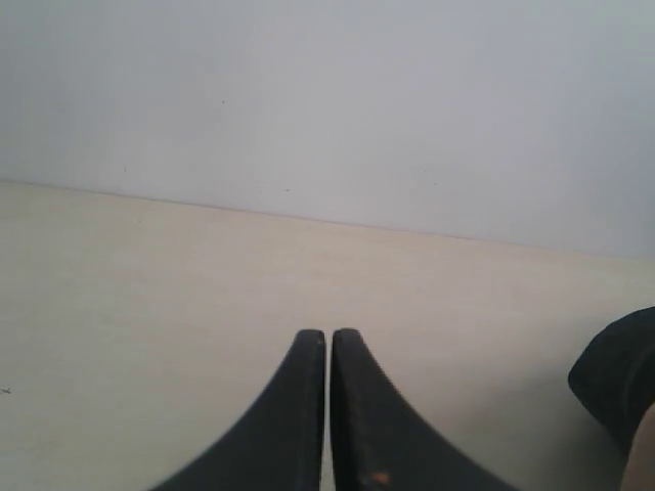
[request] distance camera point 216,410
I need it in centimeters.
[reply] About 44 cm from the camera.
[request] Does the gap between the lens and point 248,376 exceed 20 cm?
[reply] yes
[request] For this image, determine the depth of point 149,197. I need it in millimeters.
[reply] Estimated at 765 mm.
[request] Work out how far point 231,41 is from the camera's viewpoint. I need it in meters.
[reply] Point 231,41 sits about 0.63 m away.
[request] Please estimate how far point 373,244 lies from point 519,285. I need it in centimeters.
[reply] Roughly 20 cm.
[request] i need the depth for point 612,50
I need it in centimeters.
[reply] The depth is 58 cm.
